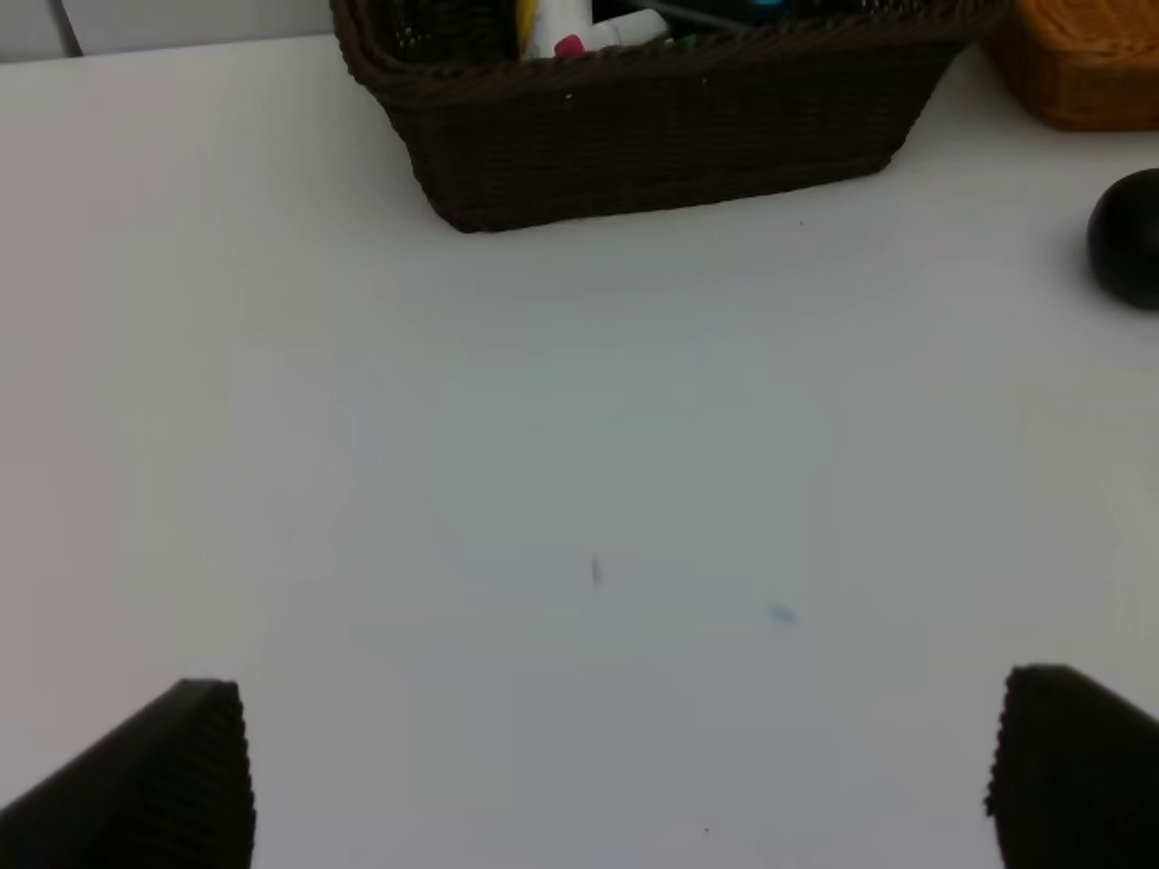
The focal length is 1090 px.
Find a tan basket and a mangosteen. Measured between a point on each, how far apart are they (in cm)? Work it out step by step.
Tan basket: at (1087, 62), depth ≈ 55.1 cm
Mangosteen: at (1127, 241), depth ≈ 49.7 cm
Gap in the image plane ≈ 9.9 cm
Depth gap = 55.1 − 49.7 = 5.4 cm
Distance = √(gap in the image plane² + depth gap²) = √(9.9² + 5.4²) = 11.3 cm
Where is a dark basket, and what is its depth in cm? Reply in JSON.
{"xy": [670, 109], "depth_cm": 49.4}
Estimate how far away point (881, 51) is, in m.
0.496
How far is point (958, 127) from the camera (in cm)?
60.5
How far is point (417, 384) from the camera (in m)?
0.483
